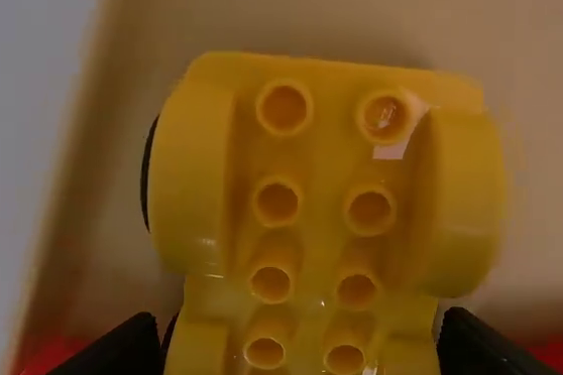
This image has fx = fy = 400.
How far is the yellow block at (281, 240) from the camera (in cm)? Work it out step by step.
Actual span ≈ 5.5 cm
Edge pixels: (153, 240), (498, 240)
Apparent span = 498 - 153 = 345 px
Distance from the camera = focal length * actual span / apparent span = 400 * 5.5 / 345 = 6.4 cm
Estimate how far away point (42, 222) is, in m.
0.101
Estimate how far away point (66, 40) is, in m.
0.086
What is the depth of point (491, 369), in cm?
6.7
